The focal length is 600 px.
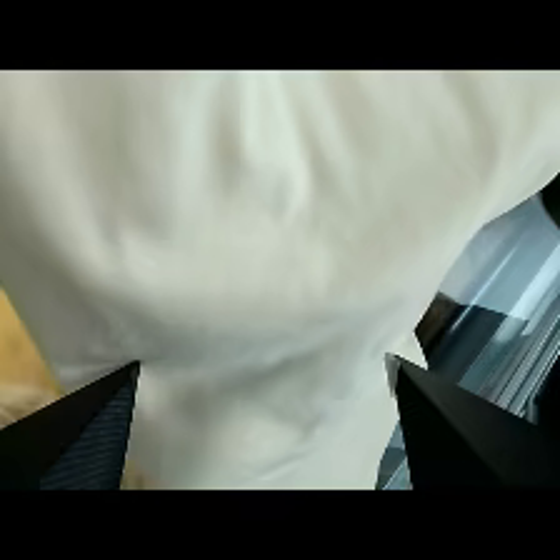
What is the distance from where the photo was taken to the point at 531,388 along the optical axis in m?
0.528

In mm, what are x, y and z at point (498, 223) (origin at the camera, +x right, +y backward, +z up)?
(183, -461, 50)

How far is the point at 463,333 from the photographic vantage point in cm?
45.1

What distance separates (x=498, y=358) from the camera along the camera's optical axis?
49.1cm

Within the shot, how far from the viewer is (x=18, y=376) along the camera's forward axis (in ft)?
0.520

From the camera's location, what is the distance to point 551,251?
1.731 feet

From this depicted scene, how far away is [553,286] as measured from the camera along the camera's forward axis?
55.2 cm

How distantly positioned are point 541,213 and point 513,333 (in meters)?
0.105

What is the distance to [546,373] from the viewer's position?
1.774 ft

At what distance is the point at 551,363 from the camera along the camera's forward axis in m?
0.547

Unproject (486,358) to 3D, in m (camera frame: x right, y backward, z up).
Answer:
(0.176, -0.469, -0.054)

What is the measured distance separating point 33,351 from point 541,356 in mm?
502

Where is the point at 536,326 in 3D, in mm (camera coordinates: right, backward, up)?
(250, -544, -34)

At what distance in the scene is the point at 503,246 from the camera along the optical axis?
471 millimetres
